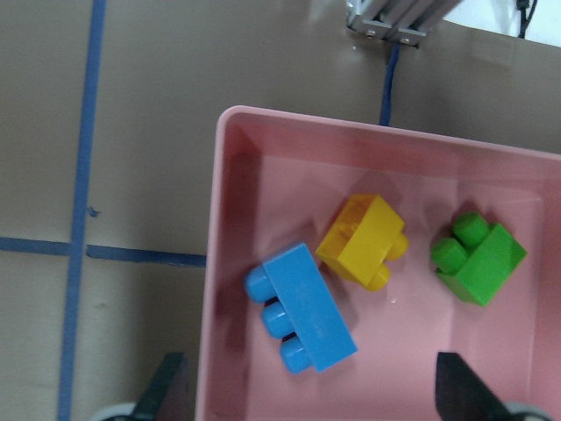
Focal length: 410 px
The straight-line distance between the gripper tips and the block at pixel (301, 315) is 0.156 m.
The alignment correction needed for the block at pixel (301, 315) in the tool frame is 0.001 m to the right and 0.040 m down.
